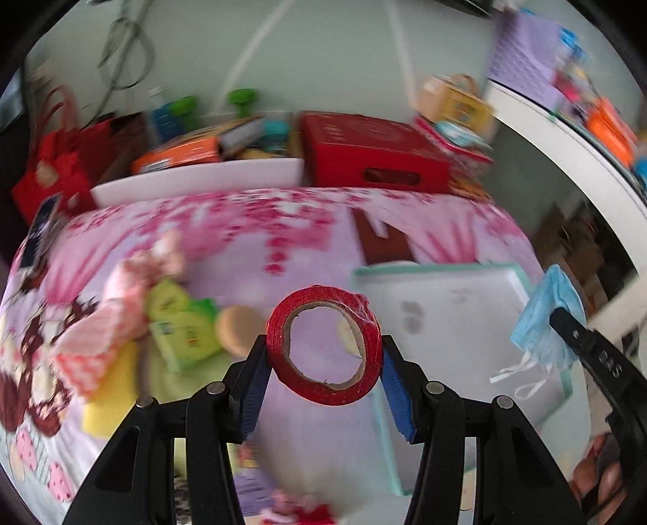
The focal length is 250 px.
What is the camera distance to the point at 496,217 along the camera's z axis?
437 mm

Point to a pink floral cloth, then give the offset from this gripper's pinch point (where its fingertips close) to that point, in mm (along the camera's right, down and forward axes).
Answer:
(242,250), offset (-98, -68, 166)

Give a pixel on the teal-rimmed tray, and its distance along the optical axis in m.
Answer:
(436, 271), 0.292 m

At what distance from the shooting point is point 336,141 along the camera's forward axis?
1.425ft

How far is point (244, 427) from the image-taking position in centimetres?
6.6

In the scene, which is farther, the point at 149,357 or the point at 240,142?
the point at 240,142

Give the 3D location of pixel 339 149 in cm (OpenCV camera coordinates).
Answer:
(3.2, -24.5, 42.9)

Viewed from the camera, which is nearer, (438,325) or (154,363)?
(154,363)

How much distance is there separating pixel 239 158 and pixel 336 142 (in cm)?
18.8

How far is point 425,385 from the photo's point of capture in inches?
3.00

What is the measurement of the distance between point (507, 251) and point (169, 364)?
531 millimetres

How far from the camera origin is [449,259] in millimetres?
335

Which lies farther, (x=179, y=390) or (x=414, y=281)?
(x=414, y=281)

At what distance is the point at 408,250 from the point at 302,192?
0.19 metres

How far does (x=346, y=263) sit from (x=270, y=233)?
0.353 ft

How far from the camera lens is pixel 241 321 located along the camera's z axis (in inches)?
8.25

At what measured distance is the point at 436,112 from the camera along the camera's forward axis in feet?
1.69

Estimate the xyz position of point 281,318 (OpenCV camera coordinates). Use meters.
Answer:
(-0.019, 0.019, 0.112)

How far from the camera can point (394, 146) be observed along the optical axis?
18.59 inches
